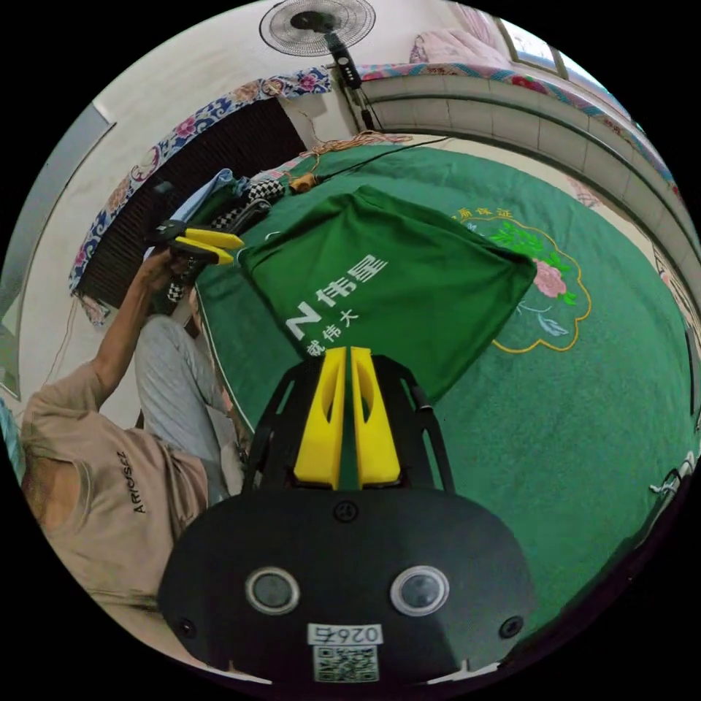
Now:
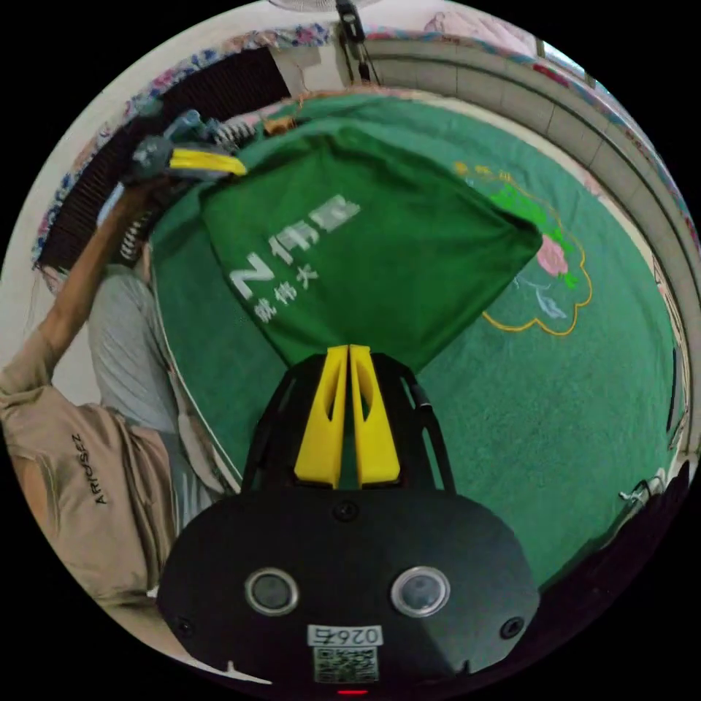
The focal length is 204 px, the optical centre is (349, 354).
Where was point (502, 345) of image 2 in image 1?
[512, 366]
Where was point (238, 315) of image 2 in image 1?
[291, 355]
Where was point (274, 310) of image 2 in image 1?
[323, 348]
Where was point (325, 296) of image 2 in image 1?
[365, 338]
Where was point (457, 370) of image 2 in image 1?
[476, 390]
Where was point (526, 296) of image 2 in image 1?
[529, 321]
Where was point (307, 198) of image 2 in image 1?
[342, 257]
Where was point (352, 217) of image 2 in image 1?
[381, 270]
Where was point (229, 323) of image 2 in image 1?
[283, 361]
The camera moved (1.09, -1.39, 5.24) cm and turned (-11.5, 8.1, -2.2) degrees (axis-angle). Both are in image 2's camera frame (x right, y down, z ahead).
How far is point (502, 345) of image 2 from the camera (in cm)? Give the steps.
Same point in image 1: (512, 366)
Lens distortion: too large to triangulate
Depth by eye ≈ 18.5 cm
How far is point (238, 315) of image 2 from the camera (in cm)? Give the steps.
Same point in image 1: (291, 355)
Lens distortion: too large to triangulate
Depth by eye ≈ 24.5 cm
